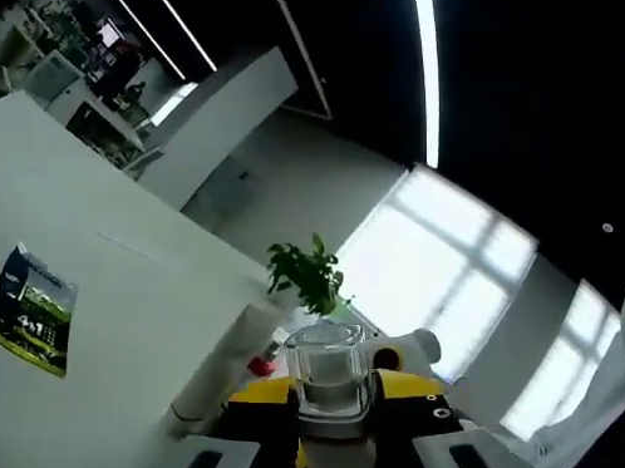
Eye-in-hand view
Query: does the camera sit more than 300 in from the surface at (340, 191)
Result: No.
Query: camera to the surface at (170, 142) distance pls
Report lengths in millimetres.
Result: I'd say 2508 mm.
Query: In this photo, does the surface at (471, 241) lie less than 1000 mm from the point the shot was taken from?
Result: No.
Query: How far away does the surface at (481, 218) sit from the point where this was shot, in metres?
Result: 2.499 m from the camera.
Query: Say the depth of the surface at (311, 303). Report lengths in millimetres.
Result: Its depth is about 1172 mm.
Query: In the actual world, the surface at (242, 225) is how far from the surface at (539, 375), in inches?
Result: Around 150.6 in.
